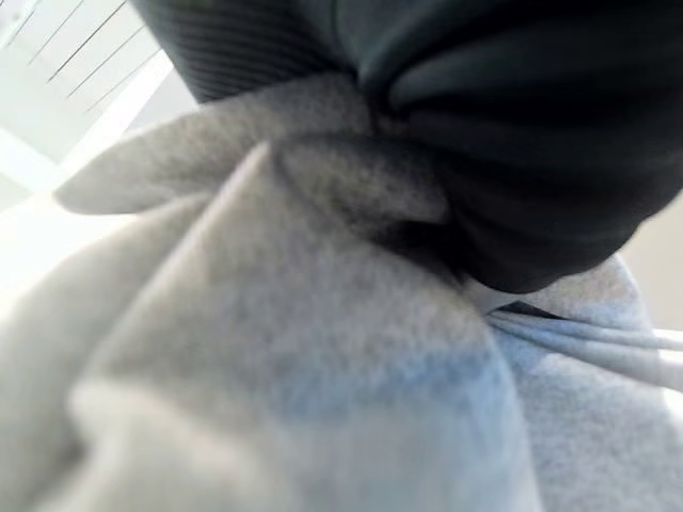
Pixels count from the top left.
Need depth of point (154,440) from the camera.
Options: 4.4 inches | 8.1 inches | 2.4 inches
2.4 inches
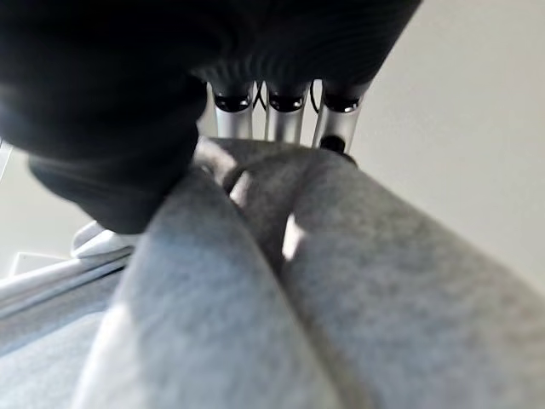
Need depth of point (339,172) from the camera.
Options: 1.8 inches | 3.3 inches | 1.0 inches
3.3 inches
